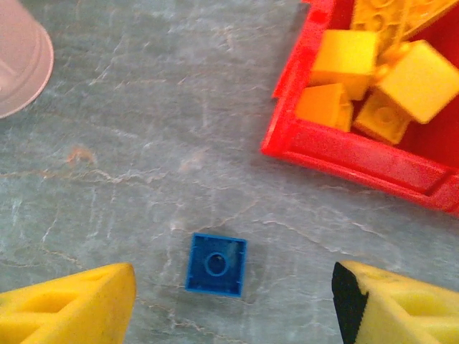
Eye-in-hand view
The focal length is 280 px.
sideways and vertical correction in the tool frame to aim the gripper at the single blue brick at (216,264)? Left by 0.8 centimetres, down by 4.7 centimetres.
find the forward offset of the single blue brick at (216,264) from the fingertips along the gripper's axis Approx. 5.4 centimetres.
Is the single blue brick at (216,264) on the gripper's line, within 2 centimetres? no
